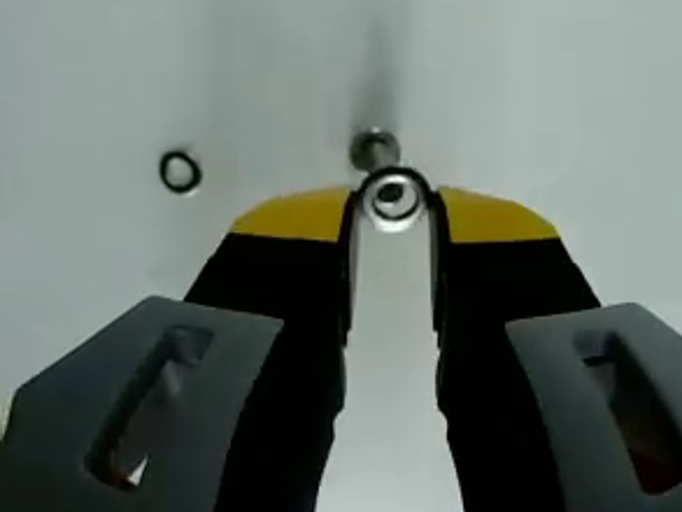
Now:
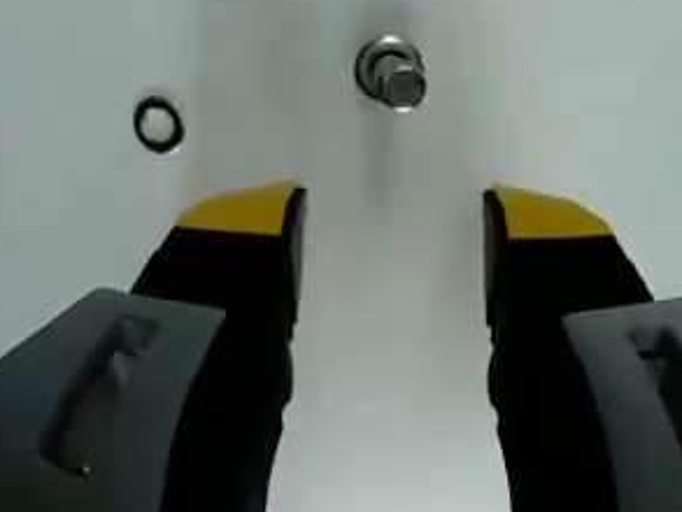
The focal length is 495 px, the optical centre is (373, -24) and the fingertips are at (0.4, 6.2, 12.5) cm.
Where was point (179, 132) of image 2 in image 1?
[196, 179]
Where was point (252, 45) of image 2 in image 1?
[263, 119]
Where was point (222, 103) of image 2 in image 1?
[233, 160]
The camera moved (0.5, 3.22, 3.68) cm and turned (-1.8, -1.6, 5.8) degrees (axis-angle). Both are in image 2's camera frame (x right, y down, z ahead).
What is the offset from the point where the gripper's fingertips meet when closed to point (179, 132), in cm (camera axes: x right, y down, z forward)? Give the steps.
Match in image 1: (196, 179)
Lens distortion: significant, but it mostly cancels in the depth
Without the rotation = (196, 179) rotated by (1.8, 1.6, -5.8) degrees = (234, 175)
Shift in x = 234 - 179 = 55 px
Pixels from centre = 234 - 373 = -139 px
Depth = (focal length * move right - pixels from centre * move ahead) / shift = (495 * 0.5 - (-139) * 3.68) / 55 = (247.5 - (-511.52)) / 55 = 759.02 / 55 = 13.8 cm
Right of the camera ≈ -6.0 cm
Down from the camera ≈ 4.8 cm
From the fingertips = (right, down, depth) - fingertips = (-6.0, 4.8, 13.8) - (0.4, 6.2, 12.5) = (-6.4, -1.4, 1.3) cm
Between the fingers? no
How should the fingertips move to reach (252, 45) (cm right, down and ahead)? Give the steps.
Match in image 1: (263, 119)
Lens distortion: too large to triangulate
Depth by eye ≈ 14.7 cm
Right of the camera = (x - centre x) * depth / focal length = (252 - 373) * 14.7 / 495 = -3.6 cm
Down from the camera = (y - centre y) * depth / focal length = (45 - (-24)) * 14.7 / 495 = 2.0 cm
From the fingertips = (right, down, depth) - fingertips = (-3.6, 2.0, 14.7) - (0.4, 6.2, 12.5) = (-4.0, -4.2, 2.2) cm
Between the fingers? no
